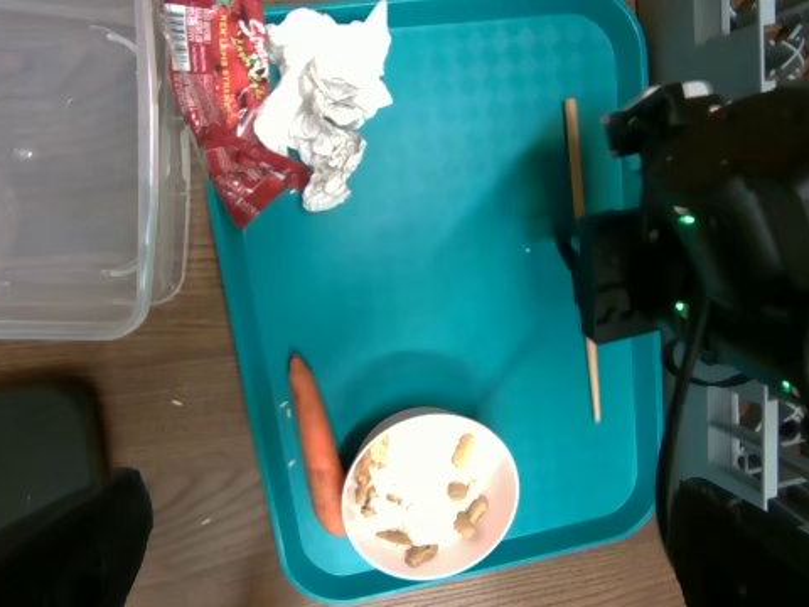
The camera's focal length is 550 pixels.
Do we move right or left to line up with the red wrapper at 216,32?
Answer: Left.
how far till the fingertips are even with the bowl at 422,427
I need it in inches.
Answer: 9.5in.
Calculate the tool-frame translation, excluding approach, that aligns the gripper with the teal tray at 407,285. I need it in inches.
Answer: 0.1in to the left and 3.3in down.
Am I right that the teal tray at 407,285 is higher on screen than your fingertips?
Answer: Yes.
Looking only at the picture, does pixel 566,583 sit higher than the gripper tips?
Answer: No.
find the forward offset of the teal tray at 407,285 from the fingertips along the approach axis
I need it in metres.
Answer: 0.278m.
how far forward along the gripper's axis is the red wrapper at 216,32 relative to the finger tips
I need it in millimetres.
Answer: 273mm.
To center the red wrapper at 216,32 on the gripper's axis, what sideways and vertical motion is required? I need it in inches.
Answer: 4.3in to the left and 2.9in up.
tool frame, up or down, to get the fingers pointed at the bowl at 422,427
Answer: Down.
